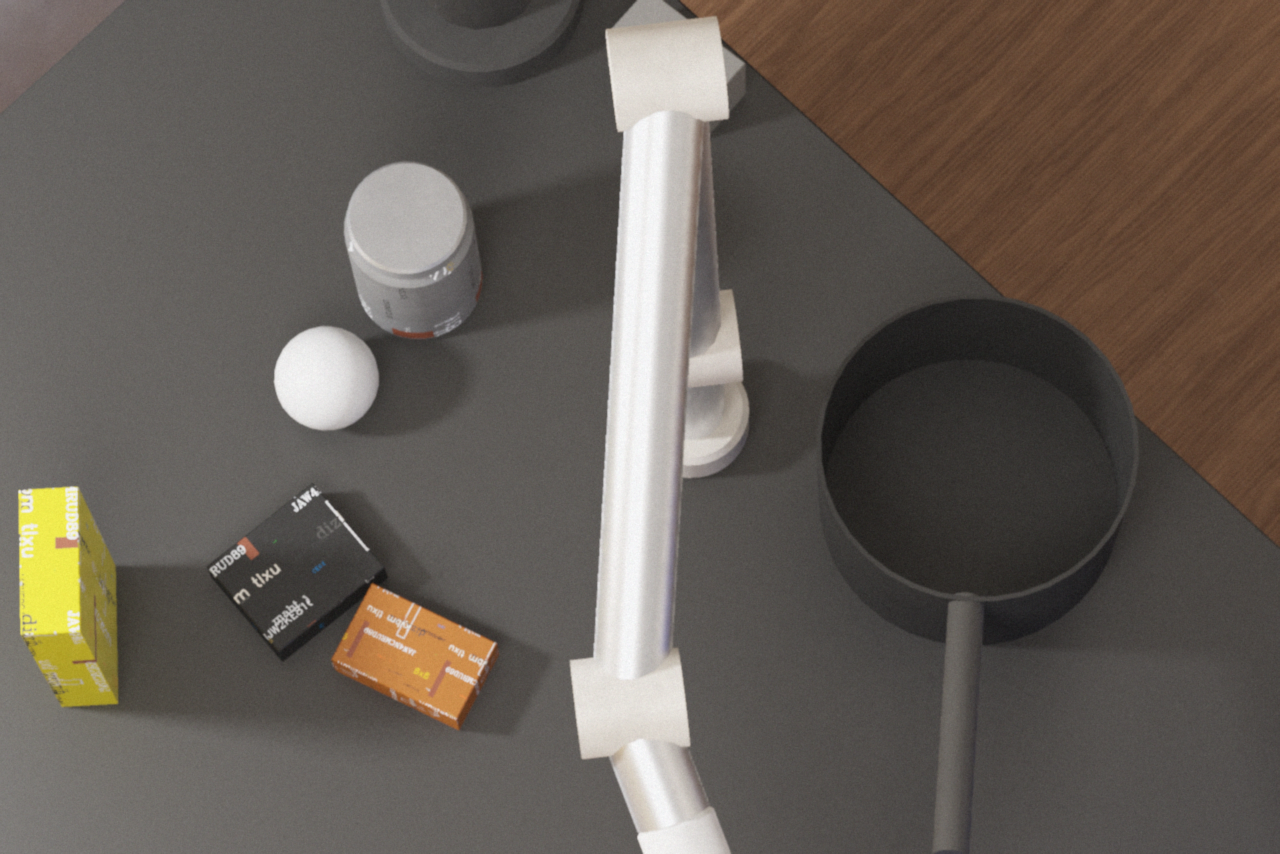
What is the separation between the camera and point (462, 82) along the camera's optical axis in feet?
10.281

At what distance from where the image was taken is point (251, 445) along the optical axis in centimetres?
307.1

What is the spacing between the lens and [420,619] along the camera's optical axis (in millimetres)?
3003

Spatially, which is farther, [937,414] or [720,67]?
[937,414]

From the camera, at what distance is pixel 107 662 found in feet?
9.765

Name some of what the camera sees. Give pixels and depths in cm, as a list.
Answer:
- ball (326,378): 301.5 cm
- jar (413,250): 297.5 cm

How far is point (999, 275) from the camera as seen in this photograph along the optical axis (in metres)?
3.774

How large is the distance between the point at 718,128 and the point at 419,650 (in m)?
0.411

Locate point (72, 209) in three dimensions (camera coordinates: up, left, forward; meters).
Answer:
(0.143, 0.374, 3.124)

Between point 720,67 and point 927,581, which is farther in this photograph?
point 927,581

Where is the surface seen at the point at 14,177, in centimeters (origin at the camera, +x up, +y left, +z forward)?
(16.5, 41.3, 313.2)

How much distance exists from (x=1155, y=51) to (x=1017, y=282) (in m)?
0.228

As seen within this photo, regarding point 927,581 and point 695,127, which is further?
point 927,581

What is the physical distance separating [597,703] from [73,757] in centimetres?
49.2

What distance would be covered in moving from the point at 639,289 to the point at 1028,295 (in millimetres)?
1183

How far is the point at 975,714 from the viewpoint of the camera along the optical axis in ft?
9.440

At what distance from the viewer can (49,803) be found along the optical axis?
3.002m

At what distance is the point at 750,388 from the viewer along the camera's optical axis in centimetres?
307.4
